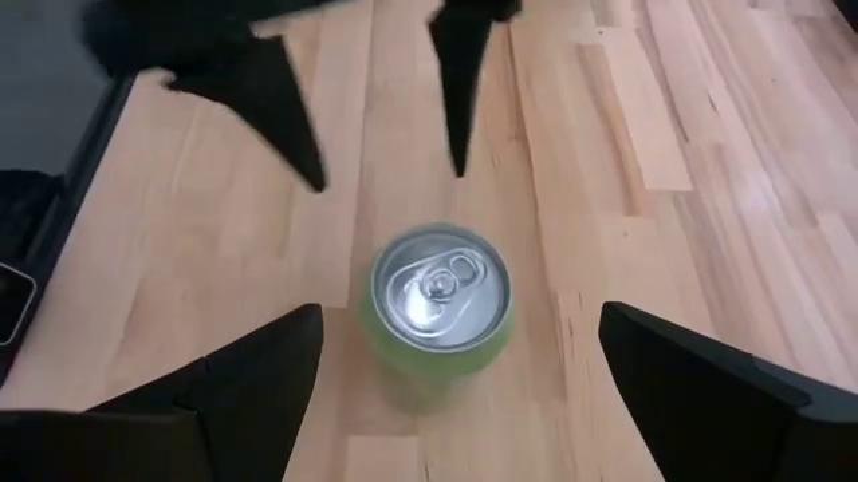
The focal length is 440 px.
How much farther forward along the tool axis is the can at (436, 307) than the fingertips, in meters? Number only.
0.051

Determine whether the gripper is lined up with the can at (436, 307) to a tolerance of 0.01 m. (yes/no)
no

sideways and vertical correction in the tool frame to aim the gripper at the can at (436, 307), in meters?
0.007 left / 0.025 down

